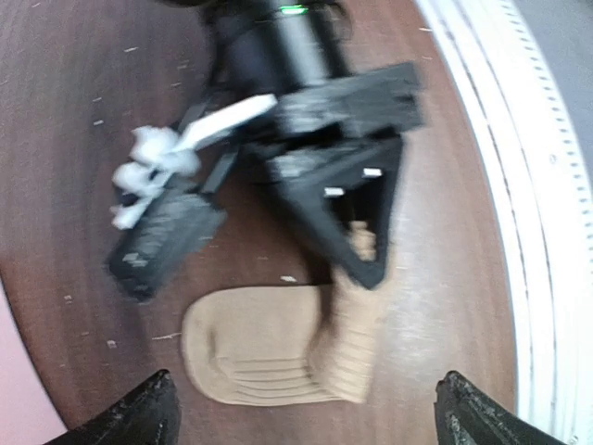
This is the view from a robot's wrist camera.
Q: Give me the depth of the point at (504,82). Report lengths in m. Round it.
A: 0.21 m
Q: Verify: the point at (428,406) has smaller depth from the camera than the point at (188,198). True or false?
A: false
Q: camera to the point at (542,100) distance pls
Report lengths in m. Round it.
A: 0.21 m
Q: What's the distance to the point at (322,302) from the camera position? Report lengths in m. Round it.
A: 0.19 m
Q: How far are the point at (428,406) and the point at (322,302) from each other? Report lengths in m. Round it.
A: 0.11 m
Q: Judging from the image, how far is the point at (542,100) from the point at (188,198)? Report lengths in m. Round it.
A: 0.30 m
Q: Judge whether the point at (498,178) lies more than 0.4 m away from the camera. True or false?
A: false
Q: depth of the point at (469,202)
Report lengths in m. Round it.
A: 0.20 m
